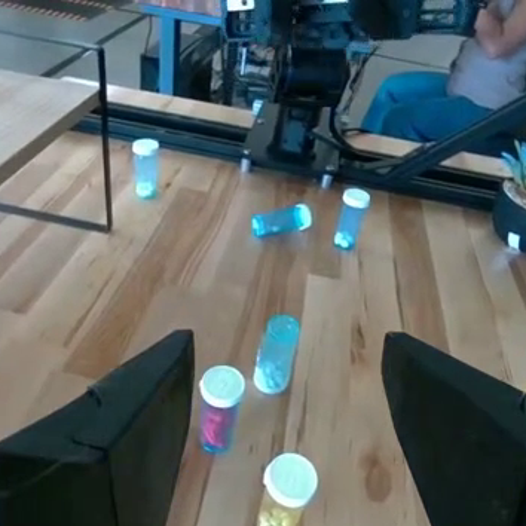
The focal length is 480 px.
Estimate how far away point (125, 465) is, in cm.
6.1
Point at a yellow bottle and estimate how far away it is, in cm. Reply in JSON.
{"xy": [289, 473], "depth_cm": 25.0}
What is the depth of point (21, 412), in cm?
32.0
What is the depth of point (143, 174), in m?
0.529
